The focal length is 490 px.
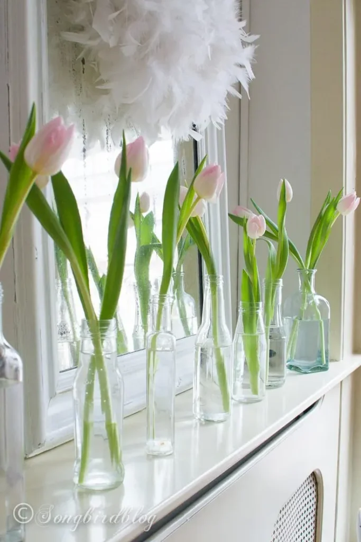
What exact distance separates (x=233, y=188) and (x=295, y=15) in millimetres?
438

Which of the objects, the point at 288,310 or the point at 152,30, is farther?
the point at 288,310

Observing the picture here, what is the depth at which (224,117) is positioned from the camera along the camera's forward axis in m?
0.85

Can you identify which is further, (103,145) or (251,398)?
(251,398)

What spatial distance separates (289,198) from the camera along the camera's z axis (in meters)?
0.90

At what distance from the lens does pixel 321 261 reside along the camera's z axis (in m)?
1.16

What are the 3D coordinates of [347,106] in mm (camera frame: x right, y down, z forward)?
(390, -383, 1135)

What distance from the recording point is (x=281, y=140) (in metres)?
1.20

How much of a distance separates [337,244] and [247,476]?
0.64 metres

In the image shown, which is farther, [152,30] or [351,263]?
[351,263]

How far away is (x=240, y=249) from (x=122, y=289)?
543mm

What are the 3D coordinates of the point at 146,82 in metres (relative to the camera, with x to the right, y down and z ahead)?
(-0.05, -0.26, 0.67)

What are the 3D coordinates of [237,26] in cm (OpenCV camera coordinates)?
(10, -41, 82)

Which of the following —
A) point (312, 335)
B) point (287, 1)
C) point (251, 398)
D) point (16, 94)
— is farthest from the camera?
point (287, 1)

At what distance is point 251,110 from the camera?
1236 mm

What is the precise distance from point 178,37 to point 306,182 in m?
0.59

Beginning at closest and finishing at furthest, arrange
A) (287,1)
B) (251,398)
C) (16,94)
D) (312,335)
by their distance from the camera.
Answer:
1. (16,94)
2. (251,398)
3. (312,335)
4. (287,1)

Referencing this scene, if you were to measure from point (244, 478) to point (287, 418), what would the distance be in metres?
0.12

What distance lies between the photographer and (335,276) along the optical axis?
3.73ft

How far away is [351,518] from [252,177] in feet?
2.94

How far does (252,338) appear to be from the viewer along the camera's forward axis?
80cm

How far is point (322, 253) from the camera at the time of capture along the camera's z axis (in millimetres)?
1155

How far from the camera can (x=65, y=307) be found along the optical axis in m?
0.62
